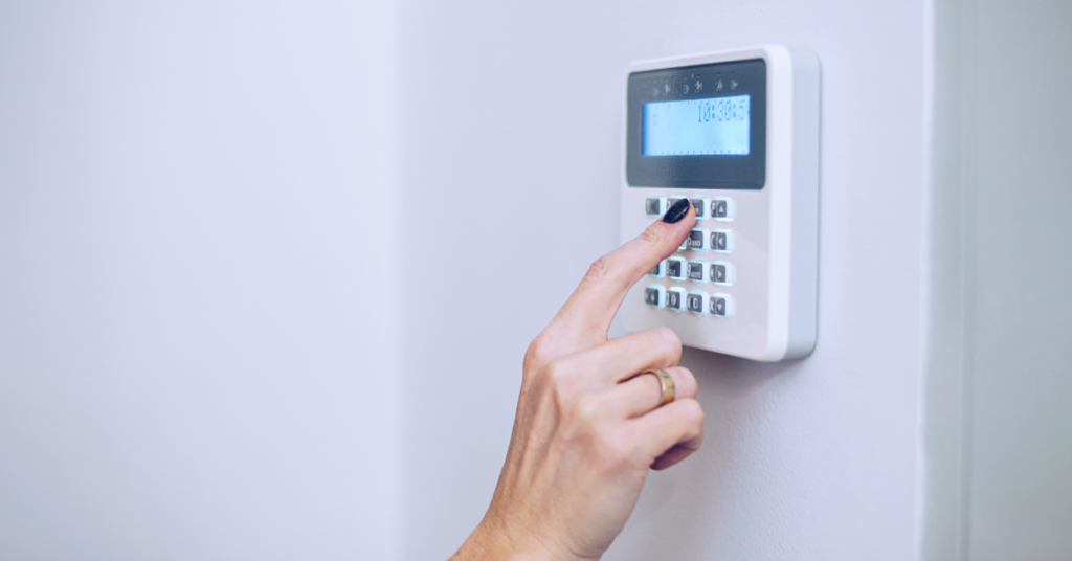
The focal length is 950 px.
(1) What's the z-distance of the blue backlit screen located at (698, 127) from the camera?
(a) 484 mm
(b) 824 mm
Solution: a
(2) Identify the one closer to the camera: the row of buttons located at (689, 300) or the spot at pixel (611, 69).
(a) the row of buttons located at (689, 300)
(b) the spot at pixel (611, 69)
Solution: a
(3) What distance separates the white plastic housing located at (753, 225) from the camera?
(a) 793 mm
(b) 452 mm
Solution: b
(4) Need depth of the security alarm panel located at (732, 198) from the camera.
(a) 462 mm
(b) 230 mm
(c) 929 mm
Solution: a
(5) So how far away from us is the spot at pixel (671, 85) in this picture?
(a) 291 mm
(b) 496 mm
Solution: b
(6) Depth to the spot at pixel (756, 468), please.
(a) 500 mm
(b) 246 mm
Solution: a
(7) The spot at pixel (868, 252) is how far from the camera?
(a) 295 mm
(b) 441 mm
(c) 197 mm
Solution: b
